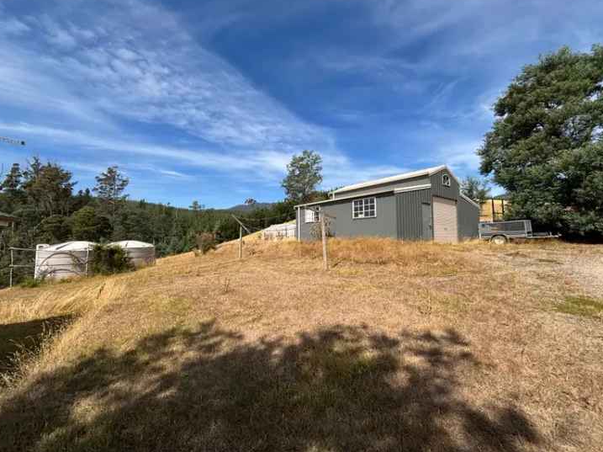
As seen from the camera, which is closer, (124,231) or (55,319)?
(55,319)

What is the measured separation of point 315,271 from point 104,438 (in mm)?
6205

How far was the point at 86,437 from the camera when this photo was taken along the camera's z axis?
1927 mm

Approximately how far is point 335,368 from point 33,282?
12067 mm

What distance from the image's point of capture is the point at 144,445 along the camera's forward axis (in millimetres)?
1840

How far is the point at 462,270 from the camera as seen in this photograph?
7282 millimetres

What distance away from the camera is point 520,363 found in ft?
8.87

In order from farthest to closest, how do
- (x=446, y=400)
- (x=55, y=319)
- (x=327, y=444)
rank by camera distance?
1. (x=55, y=319)
2. (x=446, y=400)
3. (x=327, y=444)

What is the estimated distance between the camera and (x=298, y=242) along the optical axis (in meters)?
14.2

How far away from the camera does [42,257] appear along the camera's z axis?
12.6 meters

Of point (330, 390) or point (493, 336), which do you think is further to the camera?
point (493, 336)

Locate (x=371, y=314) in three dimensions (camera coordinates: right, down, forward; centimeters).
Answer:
(105, 133, 420)

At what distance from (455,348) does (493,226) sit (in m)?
14.2

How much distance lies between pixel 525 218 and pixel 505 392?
16.6 meters

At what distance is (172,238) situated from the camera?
3793 cm

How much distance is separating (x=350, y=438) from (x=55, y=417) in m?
2.26

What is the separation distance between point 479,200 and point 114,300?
3133 centimetres

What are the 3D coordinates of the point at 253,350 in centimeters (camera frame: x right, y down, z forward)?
(-55, 143, 319)

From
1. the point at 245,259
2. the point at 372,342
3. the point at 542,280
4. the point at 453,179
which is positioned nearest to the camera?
the point at 372,342

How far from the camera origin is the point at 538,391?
228cm

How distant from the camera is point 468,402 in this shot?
2.17 metres

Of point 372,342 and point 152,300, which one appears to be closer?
point 372,342

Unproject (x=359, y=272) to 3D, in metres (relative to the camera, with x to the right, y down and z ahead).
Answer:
(1.54, 1.24, 7.41)
